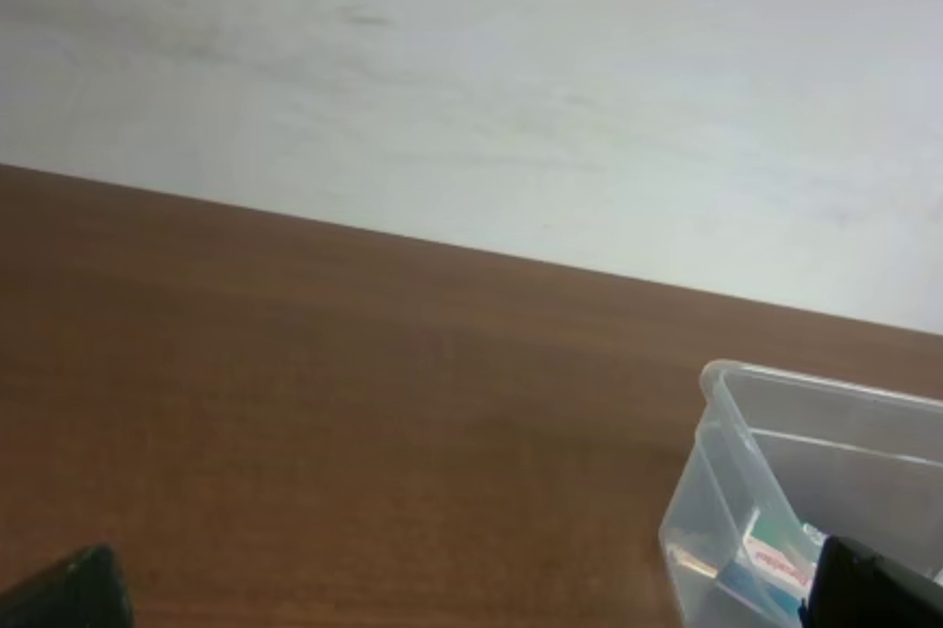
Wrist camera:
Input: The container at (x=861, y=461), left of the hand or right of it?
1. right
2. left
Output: 1
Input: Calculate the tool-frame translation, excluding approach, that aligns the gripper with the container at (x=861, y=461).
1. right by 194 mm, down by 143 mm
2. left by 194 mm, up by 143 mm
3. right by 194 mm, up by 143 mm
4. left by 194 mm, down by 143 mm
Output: 1
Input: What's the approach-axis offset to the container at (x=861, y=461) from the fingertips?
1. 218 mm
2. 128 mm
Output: 1
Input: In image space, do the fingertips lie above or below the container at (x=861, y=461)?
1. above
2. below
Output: 2
